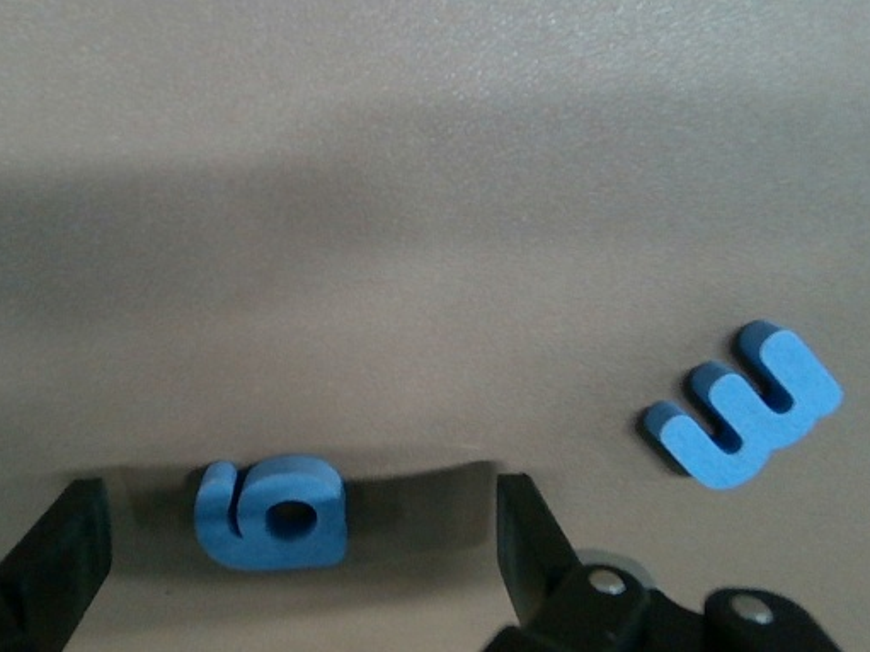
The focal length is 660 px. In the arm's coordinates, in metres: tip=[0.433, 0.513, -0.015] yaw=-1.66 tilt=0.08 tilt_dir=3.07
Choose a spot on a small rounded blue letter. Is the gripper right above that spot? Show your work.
Small rounded blue letter: at (273, 518)
Spot straight below the gripper: (304, 486)
Error right in the picture ≈ -0.006 m
Error up in the picture ≈ 0.002 m
Picture right, in the arm's axes = (cos(yaw), sin(yaw)) = (cos(-1.66), sin(-1.66)) = (-0.089, -0.996)
Picture up, in the arm's axes = (-sin(yaw), cos(yaw)) = (0.996, -0.089)
Move = error right × picture right + error up × picture up = -0.006 × (-0.089, -0.996) + 0.002 × (0.996, -0.089) = (0.003, 0.006) m
New position = tip + move = (0.433, 0.513) + (0.003, 0.006) = (0.436, 0.519) m
Length of the move = √(0.003² + 0.006²) = 0.007 m
Lined up (within 0.02 m)? 0.007 < 0.02, so yes
